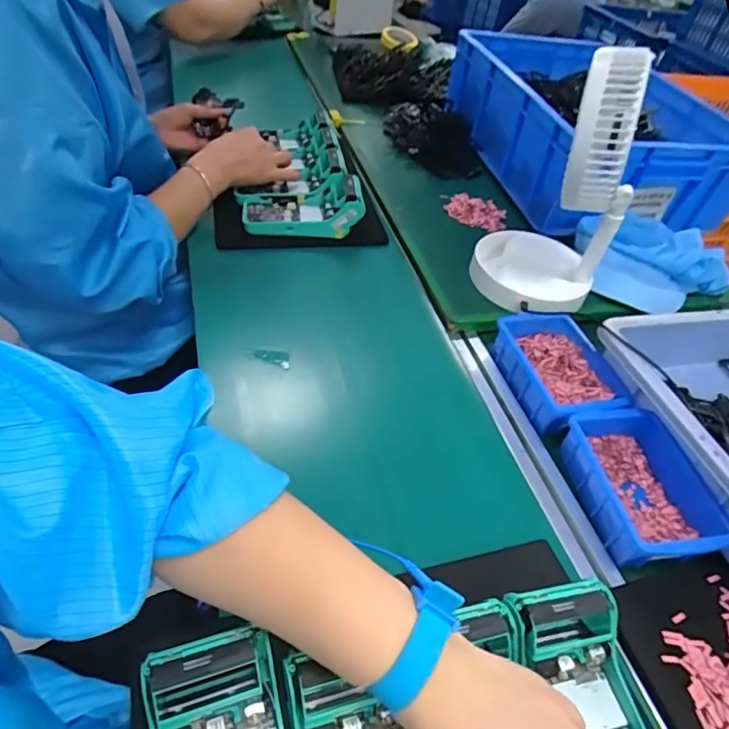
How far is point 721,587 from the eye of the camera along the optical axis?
445 mm

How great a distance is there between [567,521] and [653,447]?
11.7 centimetres

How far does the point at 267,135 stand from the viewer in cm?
85.9

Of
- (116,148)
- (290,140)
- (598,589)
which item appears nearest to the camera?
(598,589)

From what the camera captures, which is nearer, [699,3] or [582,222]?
[582,222]

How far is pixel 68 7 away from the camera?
1.553ft

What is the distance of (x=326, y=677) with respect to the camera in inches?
11.87

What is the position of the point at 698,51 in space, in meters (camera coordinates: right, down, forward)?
(0.892, -0.839, 1.412)

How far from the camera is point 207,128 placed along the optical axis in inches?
32.25

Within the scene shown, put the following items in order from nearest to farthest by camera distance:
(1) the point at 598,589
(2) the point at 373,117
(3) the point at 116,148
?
1. (1) the point at 598,589
2. (3) the point at 116,148
3. (2) the point at 373,117

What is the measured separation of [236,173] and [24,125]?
0.30 metres

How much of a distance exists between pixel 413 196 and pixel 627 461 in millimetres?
519

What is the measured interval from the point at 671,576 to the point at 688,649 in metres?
0.06

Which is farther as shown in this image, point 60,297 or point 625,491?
point 60,297

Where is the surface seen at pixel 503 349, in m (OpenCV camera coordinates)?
(0.159, -0.017, 0.593)

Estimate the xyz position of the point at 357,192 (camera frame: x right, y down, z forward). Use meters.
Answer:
(-0.011, -0.231, 0.690)

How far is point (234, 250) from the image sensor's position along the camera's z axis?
2.328 feet

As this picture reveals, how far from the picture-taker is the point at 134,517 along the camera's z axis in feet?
0.79

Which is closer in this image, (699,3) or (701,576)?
(701,576)

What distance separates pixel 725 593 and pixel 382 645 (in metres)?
0.35

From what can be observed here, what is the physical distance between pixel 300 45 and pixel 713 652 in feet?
4.32

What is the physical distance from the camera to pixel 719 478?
1.464ft

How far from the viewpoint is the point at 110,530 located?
0.25 m
